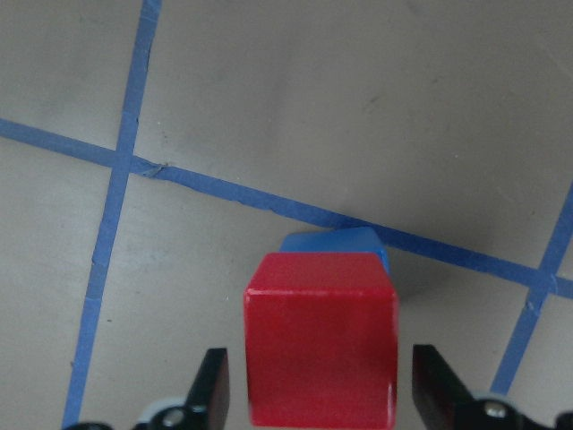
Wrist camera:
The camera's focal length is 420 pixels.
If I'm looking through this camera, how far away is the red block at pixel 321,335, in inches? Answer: about 5.3 inches
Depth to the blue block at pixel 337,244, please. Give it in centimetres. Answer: about 19.2 centimetres
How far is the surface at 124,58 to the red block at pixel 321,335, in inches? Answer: about 7.1 inches
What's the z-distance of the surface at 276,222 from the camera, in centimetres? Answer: about 23.0 centimetres
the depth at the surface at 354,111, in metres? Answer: about 0.216 metres
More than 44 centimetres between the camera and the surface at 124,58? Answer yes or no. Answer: no
